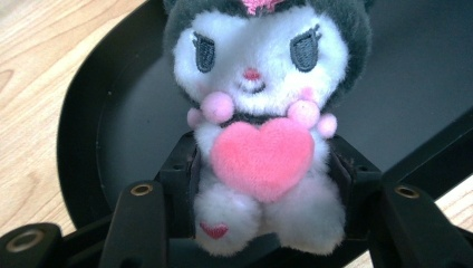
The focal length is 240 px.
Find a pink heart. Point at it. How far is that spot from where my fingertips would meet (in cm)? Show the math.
Where the fingertips would meet: at (257, 150), depth ~ 11.4 cm
Pink heart: at (261, 158), depth ~ 6.2 cm
Ahead = object depth - fingertip depth = 6.2 - 11.4 = -5.2 cm
Right of the fingertips ~ -0.3 cm
Down from the fingertips ~ -0.1 cm
Straight-line distance = sqrt(ahead**2 + right**2 + down**2) = sqrt((-5.2)**2 + (-0.3)**2 + (-0.1)**2) = 5.2 cm
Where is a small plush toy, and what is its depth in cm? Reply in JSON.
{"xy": [267, 58], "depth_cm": 6.3}
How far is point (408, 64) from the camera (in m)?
0.138
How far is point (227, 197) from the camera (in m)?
0.067
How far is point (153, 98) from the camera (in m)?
0.142
